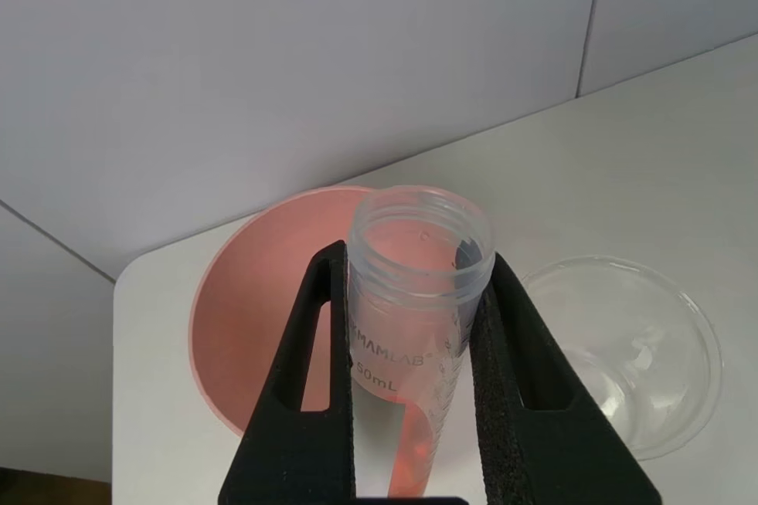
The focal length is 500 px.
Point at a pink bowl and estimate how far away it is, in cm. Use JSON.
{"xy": [260, 323], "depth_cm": 31.6}
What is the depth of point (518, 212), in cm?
35.0
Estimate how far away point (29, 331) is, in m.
0.449
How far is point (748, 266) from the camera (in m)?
0.300
